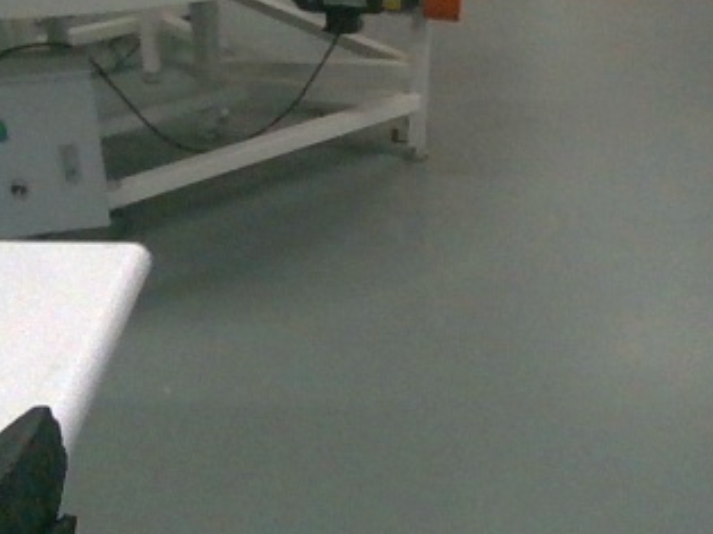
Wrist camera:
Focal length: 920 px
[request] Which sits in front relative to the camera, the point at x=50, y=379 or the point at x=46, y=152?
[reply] The point at x=50, y=379
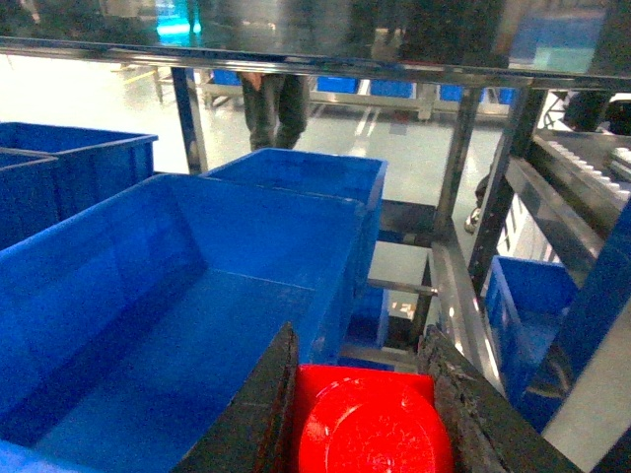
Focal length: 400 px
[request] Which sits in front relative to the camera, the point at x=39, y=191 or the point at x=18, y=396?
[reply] The point at x=18, y=396
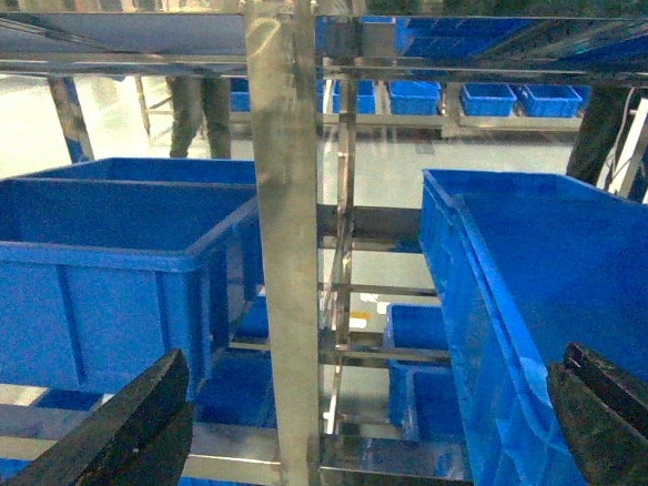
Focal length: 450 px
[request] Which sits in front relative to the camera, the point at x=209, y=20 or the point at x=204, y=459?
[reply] The point at x=209, y=20
